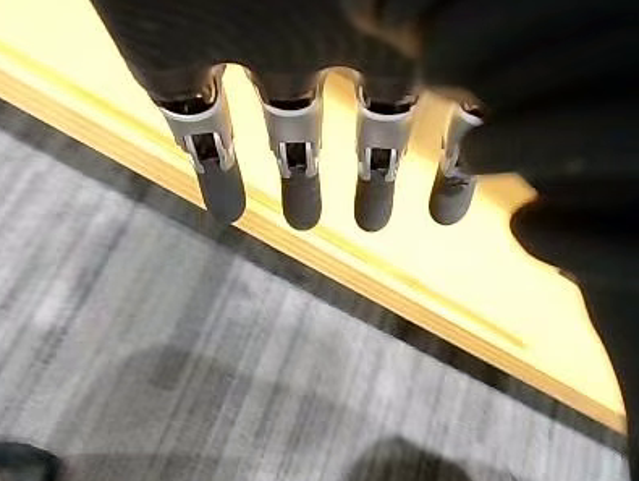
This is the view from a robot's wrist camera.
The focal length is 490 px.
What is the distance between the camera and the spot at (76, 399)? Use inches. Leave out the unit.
18.9

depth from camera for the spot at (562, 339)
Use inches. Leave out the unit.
19.0

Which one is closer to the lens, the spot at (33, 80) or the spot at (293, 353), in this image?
spot at (33, 80)

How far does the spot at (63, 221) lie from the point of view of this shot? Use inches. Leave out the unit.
20.8

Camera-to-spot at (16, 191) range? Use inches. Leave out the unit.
20.5

